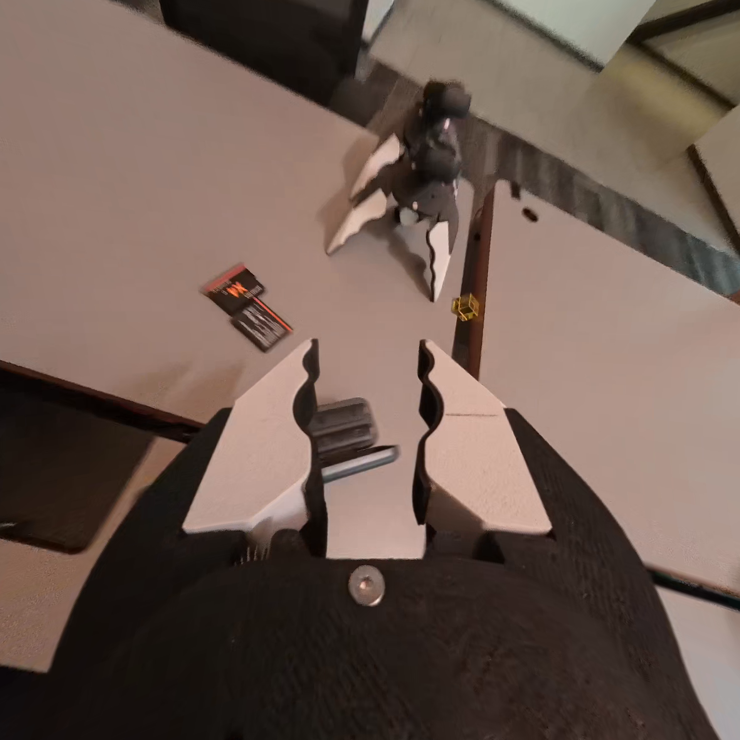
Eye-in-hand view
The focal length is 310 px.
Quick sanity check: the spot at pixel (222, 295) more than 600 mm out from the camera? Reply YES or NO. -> NO
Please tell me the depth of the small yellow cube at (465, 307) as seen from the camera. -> 438 mm
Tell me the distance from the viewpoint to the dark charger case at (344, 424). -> 275 mm
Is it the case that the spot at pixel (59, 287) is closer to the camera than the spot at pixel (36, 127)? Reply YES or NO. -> YES
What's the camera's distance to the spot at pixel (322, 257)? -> 414 mm
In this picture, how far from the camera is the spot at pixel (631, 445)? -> 411 mm
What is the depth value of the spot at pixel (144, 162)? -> 387 mm
